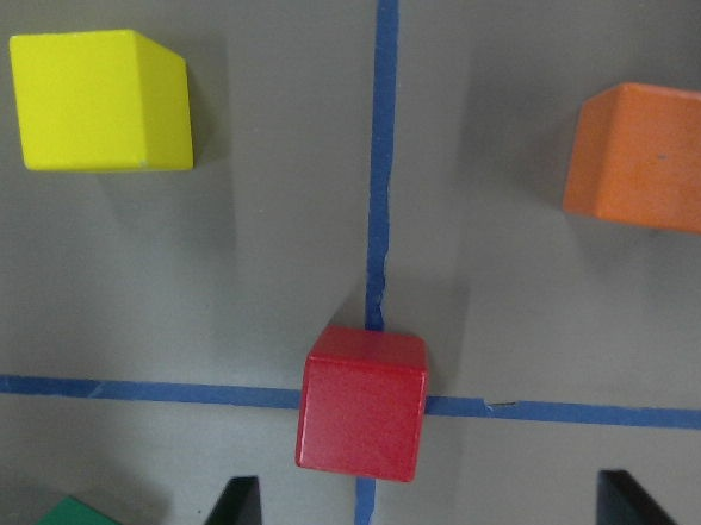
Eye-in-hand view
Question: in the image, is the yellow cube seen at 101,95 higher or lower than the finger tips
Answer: Higher.

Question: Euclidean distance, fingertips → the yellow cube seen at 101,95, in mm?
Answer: 177 mm.

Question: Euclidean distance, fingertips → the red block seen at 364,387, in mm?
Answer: 62 mm.

